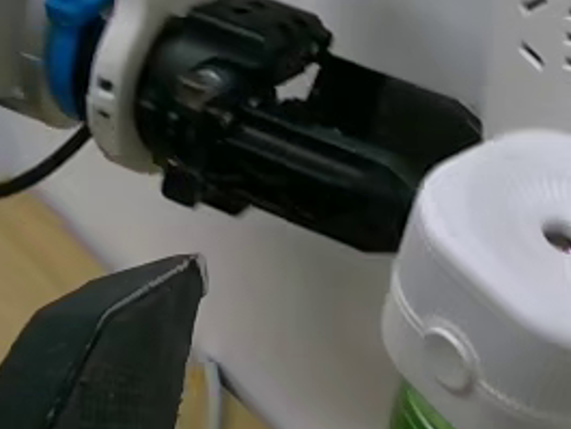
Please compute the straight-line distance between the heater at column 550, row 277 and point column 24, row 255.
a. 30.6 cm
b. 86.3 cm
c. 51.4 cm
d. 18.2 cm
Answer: c
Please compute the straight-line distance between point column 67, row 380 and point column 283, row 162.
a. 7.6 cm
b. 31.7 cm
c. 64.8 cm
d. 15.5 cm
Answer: d
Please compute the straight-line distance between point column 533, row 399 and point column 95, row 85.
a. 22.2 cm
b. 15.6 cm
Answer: b
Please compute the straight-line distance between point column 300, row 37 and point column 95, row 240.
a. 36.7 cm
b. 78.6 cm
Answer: a
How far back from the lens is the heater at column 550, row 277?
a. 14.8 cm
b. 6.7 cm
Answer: a
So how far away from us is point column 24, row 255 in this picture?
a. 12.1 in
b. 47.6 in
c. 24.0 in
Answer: c
